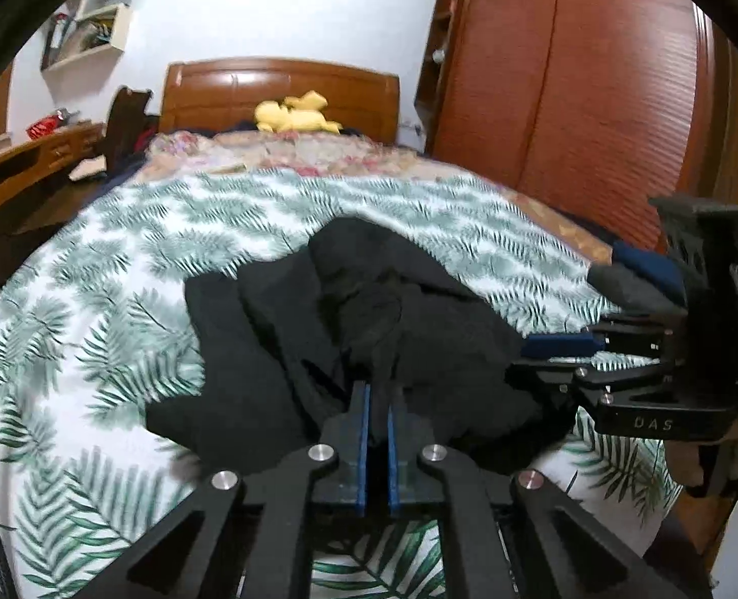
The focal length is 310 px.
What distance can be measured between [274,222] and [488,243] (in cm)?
40.0

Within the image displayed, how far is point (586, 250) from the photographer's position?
646mm

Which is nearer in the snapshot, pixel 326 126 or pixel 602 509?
pixel 602 509

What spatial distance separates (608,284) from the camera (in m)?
0.46

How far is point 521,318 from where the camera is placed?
1.192 feet

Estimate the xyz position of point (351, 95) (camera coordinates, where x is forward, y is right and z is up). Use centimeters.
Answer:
(160.2, -11.1, 124.0)

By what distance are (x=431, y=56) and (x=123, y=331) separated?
7.370 ft

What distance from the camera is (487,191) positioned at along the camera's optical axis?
2.902ft

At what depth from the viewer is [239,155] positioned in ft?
3.56

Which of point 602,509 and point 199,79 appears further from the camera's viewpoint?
point 199,79

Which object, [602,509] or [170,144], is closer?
[602,509]

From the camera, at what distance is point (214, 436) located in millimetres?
123

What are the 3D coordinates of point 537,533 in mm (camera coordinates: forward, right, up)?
(45, 36, -50)

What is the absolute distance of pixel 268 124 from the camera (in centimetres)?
134.7

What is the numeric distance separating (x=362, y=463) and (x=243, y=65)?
6.505 feet

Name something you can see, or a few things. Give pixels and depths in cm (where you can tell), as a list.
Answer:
- large black garment (279, 354)
- leaf-print bed cover (127, 252): 34.8 cm
- wardrobe (573, 100): 77.9 cm

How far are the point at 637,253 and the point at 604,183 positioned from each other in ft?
1.61

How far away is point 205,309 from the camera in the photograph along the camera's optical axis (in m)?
0.25
